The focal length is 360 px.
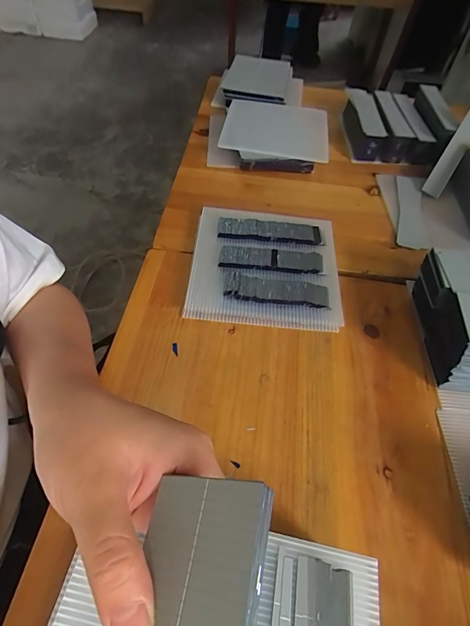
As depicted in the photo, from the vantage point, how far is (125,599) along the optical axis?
0.414 feet

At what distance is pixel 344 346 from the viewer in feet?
1.177

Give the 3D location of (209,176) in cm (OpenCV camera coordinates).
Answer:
(-3.6, -19.3, 51.5)

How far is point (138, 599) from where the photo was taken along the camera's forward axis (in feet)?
0.418

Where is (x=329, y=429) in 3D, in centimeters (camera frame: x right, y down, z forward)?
(8.0, 9.9, 31.0)

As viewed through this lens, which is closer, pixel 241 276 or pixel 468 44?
pixel 241 276

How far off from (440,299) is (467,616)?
0.238 metres

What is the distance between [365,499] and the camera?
0.914ft

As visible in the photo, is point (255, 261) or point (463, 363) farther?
point (255, 261)

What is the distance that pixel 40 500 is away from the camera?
0.361 metres

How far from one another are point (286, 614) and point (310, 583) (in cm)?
1.9

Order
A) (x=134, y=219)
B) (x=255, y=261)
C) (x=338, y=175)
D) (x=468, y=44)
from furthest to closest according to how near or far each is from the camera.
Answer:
(x=134, y=219), (x=468, y=44), (x=338, y=175), (x=255, y=261)

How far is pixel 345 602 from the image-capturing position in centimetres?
19.1

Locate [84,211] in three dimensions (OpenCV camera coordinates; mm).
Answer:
(-714, -482, 1723)

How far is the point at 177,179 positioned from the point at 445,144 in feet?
1.258

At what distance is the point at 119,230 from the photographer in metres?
1.622

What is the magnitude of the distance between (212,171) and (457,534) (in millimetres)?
486

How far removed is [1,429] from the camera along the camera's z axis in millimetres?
260

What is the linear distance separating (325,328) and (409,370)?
8.8 centimetres

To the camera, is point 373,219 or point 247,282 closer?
point 247,282

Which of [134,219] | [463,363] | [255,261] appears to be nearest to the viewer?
[463,363]

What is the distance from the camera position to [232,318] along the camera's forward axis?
361 mm

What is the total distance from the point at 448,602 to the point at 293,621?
132 millimetres
